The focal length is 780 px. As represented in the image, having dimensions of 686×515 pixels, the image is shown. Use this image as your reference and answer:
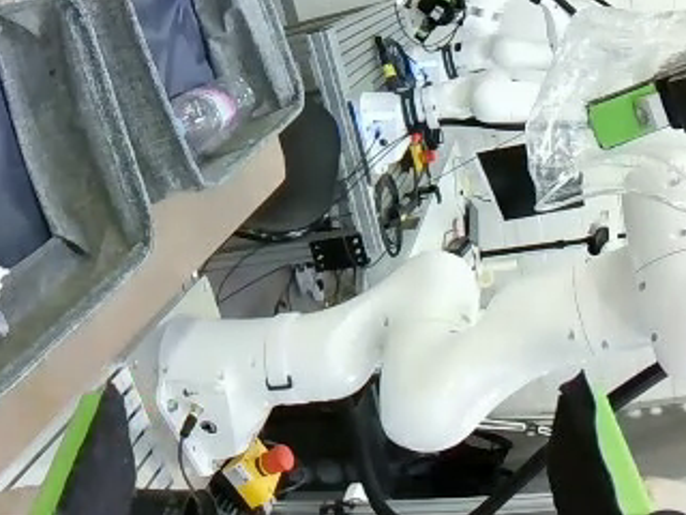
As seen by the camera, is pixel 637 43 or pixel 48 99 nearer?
pixel 637 43

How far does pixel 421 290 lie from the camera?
913 mm

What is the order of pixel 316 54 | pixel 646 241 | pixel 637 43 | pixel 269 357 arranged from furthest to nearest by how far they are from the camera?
pixel 316 54
pixel 269 357
pixel 646 241
pixel 637 43

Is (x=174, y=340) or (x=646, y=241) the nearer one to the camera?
(x=646, y=241)

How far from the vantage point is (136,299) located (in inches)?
27.70

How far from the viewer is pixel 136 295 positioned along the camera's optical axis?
70.9cm

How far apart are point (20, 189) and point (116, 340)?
0.172m

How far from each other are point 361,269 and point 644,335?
1.425 meters

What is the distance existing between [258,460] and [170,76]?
54.9 centimetres

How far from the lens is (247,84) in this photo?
90.5 centimetres

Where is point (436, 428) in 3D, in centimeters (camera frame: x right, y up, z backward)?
(10.1, -18.3, -81.8)

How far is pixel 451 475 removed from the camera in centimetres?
387.4

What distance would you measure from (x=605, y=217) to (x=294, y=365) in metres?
2.441

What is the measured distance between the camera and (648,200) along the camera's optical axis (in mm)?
671

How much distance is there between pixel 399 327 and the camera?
883 mm

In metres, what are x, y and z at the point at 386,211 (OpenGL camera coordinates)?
(0.123, 0.127, -2.157)

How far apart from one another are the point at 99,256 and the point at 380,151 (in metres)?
1.481

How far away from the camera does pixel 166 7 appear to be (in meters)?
0.787

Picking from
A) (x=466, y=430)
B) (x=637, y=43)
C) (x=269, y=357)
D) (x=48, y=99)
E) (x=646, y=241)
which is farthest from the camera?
(x=269, y=357)

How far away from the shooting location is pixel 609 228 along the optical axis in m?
3.122

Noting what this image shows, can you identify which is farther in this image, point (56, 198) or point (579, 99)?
point (56, 198)

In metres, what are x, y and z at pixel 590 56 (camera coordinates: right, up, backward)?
(0.128, 0.101, -0.377)

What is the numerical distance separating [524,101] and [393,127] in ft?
1.168
